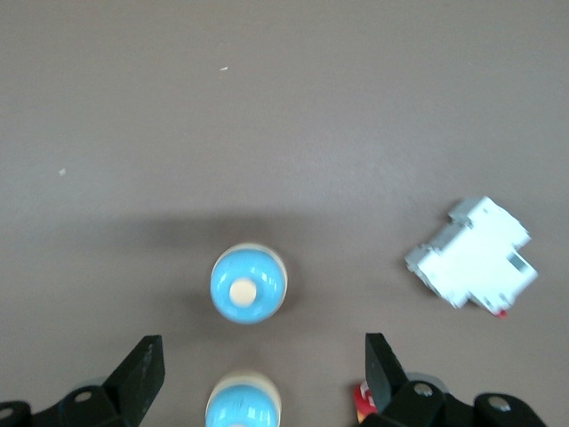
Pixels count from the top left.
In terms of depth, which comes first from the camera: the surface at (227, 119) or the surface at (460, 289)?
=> the surface at (460, 289)
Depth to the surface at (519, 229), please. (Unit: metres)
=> 0.241 m
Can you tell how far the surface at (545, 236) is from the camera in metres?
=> 0.277 m
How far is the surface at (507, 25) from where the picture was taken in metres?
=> 0.272 m
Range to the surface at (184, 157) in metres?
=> 0.289 m
